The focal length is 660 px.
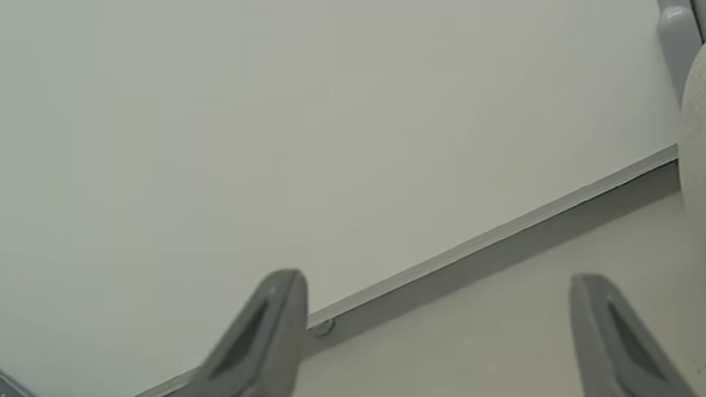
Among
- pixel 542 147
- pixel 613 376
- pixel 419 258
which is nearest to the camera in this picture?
pixel 613 376

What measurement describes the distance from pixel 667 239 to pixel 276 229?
0.46 m

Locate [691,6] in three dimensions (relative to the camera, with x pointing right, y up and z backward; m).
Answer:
(0.354, 0.202, -0.662)

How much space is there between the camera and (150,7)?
0.67 metres

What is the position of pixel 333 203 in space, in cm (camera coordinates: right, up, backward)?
(-2.1, -0.7, -78.1)

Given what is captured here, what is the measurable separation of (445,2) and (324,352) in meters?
0.50

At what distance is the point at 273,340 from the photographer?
94 mm

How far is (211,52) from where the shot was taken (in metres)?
0.70

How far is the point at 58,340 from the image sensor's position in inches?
34.98

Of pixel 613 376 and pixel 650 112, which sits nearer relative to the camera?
pixel 613 376

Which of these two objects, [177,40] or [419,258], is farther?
[419,258]

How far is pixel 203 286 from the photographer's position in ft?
2.77

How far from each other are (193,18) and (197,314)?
383 mm

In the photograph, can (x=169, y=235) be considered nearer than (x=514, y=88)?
No

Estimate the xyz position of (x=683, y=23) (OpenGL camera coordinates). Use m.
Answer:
(0.340, 0.181, -0.653)

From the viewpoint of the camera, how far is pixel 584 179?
761mm

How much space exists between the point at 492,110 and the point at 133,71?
38.2 cm

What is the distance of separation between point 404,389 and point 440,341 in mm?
75

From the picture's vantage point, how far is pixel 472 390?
2.349 feet

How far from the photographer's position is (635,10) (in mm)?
661

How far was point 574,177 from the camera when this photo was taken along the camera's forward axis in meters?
0.76

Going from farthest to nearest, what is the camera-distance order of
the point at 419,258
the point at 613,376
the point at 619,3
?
the point at 419,258 > the point at 619,3 > the point at 613,376

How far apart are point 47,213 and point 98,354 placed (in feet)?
0.73
